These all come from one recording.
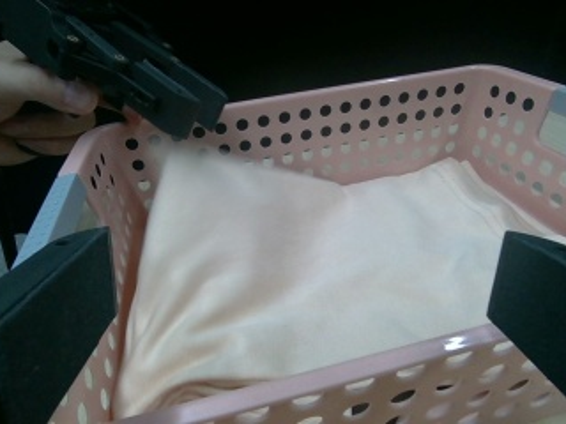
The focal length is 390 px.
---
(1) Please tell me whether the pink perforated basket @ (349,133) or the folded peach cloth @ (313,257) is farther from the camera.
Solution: pink perforated basket
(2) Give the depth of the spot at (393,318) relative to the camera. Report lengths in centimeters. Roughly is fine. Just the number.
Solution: 20
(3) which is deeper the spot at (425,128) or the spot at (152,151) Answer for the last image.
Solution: spot at (425,128)
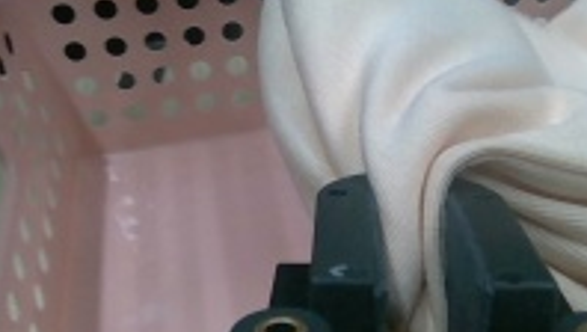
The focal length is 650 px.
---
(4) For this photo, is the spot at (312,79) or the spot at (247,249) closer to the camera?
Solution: spot at (312,79)
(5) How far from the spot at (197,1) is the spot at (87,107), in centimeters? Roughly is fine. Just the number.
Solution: 6
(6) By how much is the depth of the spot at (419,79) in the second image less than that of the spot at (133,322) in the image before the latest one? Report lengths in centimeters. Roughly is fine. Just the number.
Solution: 9
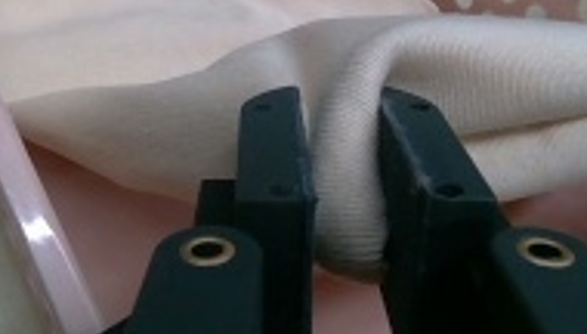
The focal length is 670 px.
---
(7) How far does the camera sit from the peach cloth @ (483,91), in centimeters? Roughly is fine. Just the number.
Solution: 10
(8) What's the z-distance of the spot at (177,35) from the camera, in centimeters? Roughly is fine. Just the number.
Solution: 24
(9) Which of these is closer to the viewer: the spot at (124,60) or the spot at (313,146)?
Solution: spot at (313,146)
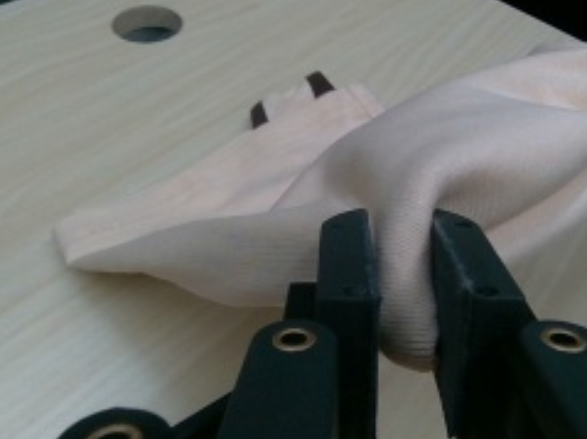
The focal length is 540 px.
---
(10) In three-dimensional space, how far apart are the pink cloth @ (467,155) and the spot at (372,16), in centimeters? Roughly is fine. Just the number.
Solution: 35
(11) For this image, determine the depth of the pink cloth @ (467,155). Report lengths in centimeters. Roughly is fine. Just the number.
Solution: 11
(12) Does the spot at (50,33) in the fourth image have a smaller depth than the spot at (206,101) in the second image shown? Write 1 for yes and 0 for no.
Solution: 0
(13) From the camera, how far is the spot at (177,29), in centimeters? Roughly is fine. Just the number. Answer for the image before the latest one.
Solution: 24
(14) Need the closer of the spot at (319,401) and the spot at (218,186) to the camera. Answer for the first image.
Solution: spot at (319,401)
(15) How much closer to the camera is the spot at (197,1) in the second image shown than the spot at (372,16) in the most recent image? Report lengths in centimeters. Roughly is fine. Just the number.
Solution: 17
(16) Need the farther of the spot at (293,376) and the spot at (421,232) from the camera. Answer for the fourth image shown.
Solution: spot at (421,232)
